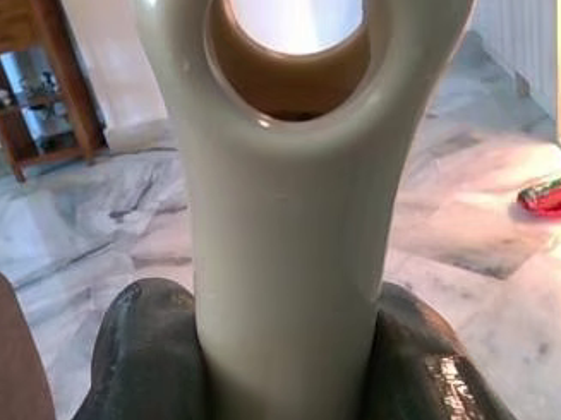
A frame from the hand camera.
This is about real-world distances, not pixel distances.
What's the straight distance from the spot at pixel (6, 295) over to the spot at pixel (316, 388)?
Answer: roughly 36 in
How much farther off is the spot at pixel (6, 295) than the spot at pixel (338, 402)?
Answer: My estimate is 32 in.
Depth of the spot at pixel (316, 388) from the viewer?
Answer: Estimated at 3 in.
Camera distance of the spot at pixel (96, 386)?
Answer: 3 in.
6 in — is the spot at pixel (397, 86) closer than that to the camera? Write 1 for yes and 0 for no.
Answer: 1
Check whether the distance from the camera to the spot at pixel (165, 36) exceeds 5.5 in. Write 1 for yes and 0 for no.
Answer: 0
